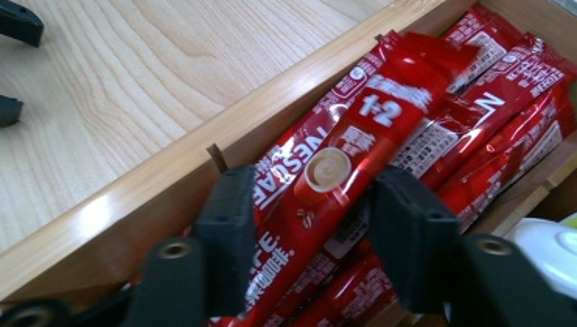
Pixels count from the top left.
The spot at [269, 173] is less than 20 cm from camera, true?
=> yes
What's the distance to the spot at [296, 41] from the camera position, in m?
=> 0.214 m.
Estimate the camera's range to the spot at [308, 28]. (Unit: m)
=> Its depth is about 0.218 m.
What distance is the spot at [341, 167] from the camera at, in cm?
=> It's about 10.1 cm away.
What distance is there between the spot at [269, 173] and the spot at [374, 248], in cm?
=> Around 4.0 cm, point to point.
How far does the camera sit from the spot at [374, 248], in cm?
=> Close to 10.0 cm.
